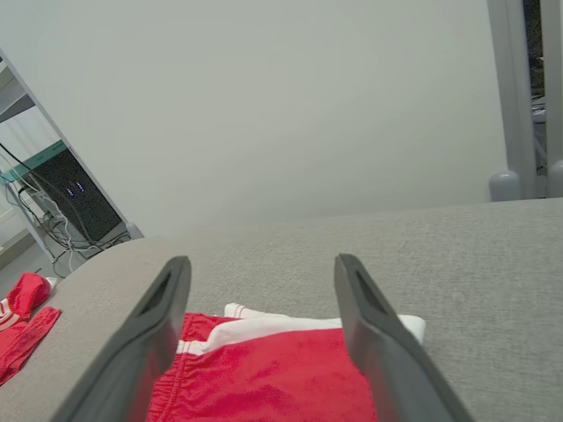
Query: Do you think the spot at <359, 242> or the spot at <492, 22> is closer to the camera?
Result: The spot at <359, 242> is the nearer one.
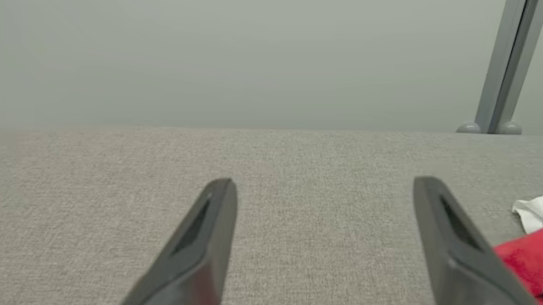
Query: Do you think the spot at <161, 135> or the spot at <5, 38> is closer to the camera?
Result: The spot at <161, 135> is the nearer one.
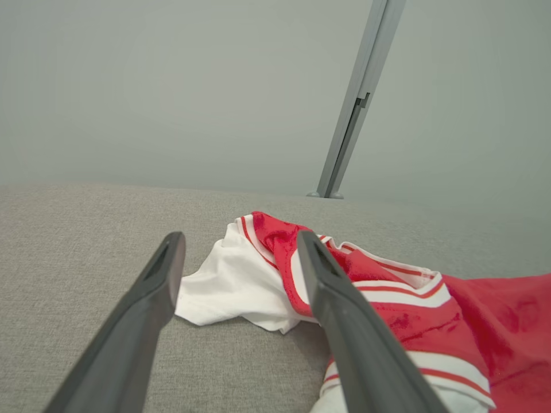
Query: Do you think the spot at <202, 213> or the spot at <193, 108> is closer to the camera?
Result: The spot at <202, 213> is the nearer one.
